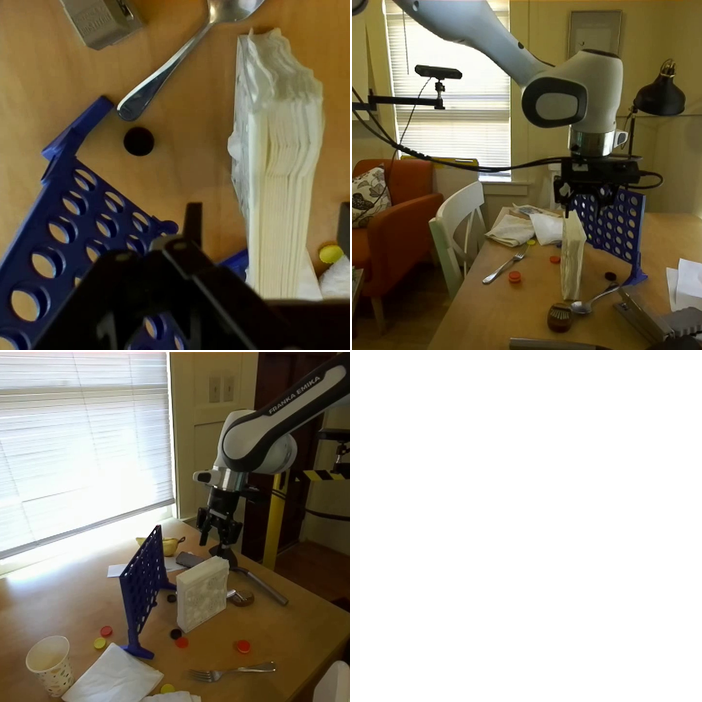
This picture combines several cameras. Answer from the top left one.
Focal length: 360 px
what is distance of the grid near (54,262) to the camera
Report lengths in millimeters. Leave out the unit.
258
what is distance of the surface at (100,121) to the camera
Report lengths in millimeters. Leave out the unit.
362
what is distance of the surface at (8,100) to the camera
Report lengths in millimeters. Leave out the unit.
357
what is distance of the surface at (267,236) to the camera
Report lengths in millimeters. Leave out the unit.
214
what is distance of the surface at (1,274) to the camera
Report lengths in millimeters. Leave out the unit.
227
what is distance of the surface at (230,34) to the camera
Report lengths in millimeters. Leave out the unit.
303
